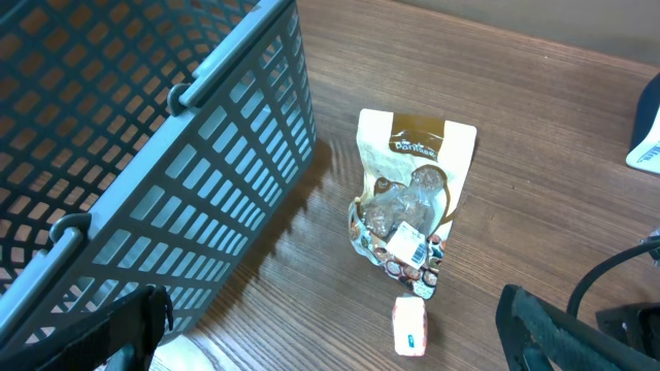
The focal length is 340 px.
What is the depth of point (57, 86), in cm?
37.4
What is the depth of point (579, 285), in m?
0.369
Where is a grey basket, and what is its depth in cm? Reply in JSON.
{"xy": [168, 212], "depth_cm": 25.0}
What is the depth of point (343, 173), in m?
0.471
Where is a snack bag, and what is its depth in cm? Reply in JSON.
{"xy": [416, 148], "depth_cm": 42.7}
